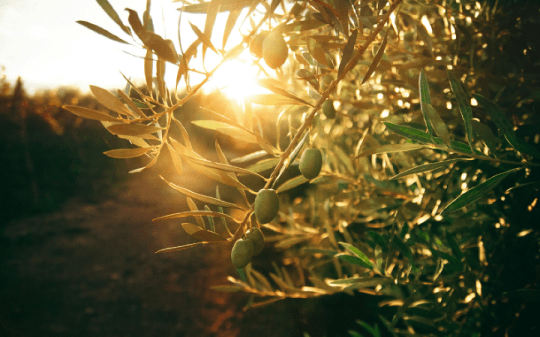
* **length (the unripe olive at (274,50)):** 0.02m.
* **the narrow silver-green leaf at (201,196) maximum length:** 0.06m.
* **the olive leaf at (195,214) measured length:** 0.05m.
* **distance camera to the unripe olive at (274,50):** 0.21m.
